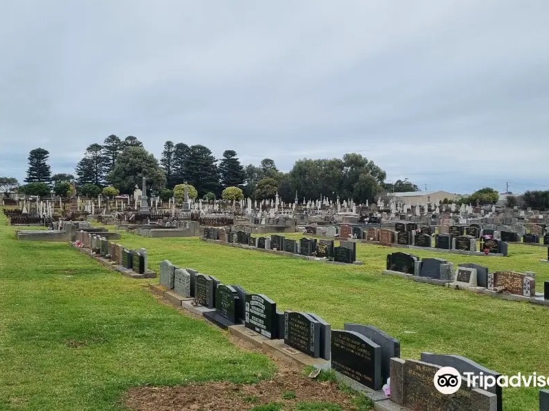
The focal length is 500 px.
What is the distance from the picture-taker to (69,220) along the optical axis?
4220 cm

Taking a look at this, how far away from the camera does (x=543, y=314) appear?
1111 centimetres

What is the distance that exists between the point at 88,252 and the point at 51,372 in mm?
16346

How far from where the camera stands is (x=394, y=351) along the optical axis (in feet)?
20.4

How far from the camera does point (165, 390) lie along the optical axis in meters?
6.42

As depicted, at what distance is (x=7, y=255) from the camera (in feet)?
68.5

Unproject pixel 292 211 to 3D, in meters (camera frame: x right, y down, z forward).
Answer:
(2.11, 0.68, 57.33)

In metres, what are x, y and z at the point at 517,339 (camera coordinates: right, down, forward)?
(4.39, 2.42, 8.90)

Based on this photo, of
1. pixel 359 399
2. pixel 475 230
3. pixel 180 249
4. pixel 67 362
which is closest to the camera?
pixel 359 399

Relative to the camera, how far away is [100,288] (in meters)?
13.9

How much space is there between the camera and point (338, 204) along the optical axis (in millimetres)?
61425

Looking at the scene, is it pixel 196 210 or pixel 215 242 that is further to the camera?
pixel 196 210

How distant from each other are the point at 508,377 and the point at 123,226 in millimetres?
36100

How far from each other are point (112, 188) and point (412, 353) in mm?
75657

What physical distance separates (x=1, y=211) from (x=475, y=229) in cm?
6187

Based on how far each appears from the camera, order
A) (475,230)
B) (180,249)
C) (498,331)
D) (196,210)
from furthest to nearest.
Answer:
1. (196,210)
2. (475,230)
3. (180,249)
4. (498,331)

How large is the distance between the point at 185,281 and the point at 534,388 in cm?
810

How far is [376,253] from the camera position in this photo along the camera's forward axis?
23220mm

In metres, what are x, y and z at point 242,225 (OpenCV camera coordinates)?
(-2.47, 1.52, 38.46)

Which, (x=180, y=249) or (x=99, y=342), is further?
(x=180, y=249)

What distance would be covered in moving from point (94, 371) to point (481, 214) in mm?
49942

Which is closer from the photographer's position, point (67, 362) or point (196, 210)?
point (67, 362)

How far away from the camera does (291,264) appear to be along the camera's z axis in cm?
1909
